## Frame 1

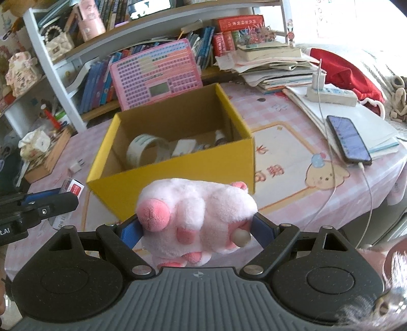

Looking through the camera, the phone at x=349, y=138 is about 31.3 cm away.
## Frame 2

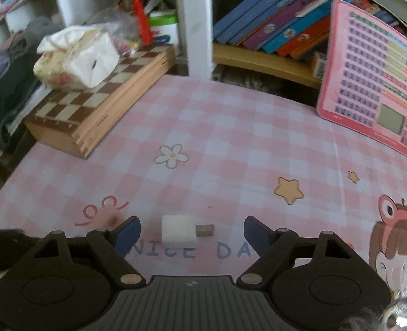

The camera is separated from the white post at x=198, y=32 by 29.0 cm.
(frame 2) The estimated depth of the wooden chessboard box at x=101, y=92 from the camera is 25.0 cm.
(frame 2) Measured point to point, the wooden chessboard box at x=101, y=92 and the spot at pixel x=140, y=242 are 20.8 cm apart.
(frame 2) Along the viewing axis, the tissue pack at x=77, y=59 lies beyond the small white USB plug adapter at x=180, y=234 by 5.5 cm.
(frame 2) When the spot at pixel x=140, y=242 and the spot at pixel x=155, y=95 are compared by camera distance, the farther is the spot at pixel x=155, y=95.
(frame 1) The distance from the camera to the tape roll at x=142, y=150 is 32.8 cm.
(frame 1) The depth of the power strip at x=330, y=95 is 41.4 cm.
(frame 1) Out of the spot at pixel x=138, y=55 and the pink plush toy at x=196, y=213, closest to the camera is the pink plush toy at x=196, y=213.
